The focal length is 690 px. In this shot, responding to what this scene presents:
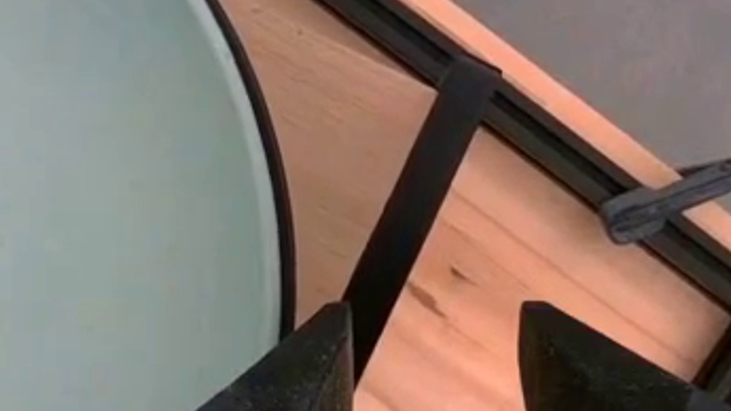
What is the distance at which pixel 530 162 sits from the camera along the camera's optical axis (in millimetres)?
343

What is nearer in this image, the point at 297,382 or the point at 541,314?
the point at 297,382

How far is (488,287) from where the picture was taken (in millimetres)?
339

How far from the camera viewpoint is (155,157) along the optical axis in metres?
0.139

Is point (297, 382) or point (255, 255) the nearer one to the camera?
point (297, 382)

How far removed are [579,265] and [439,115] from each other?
8.40 inches

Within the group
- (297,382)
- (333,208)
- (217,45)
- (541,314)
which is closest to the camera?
(297,382)

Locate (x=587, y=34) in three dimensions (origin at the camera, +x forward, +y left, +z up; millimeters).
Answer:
(1242, -404, 309)

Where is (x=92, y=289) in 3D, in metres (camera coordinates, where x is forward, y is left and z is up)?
(0.148, 0.058, -0.018)

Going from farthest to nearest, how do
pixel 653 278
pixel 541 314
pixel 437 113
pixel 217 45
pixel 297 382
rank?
1. pixel 653 278
2. pixel 437 113
3. pixel 217 45
4. pixel 541 314
5. pixel 297 382

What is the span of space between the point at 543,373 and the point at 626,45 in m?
1.281

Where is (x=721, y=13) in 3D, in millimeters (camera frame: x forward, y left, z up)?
(1275, -669, 360)

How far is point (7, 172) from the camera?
0.496ft

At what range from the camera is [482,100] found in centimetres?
15.4

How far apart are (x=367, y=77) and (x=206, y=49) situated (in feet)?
0.213

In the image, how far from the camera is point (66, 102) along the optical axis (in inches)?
5.70

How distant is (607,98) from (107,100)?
1.210m

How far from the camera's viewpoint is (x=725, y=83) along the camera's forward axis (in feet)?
4.150

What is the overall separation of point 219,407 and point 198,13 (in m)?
0.081

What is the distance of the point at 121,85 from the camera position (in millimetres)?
139

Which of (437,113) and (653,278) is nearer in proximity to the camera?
(437,113)

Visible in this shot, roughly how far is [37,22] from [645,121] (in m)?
1.243

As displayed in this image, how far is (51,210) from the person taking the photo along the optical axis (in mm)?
150
